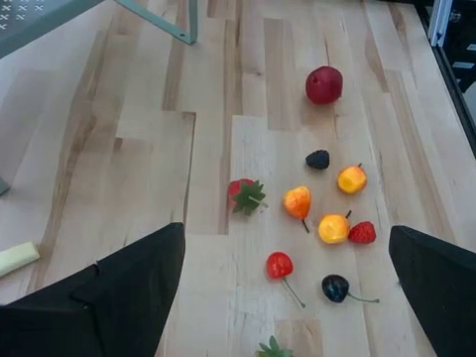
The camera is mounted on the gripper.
Given the dark berry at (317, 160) and the red apple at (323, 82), the object closer to the gripper's fingertips is the dark berry.
As seen in the photo, from the gripper the strawberry at (361, 236) is off to the right.
For the red apple versus the strawberry at (361, 236) in the camera frame, the vertical direction is up.
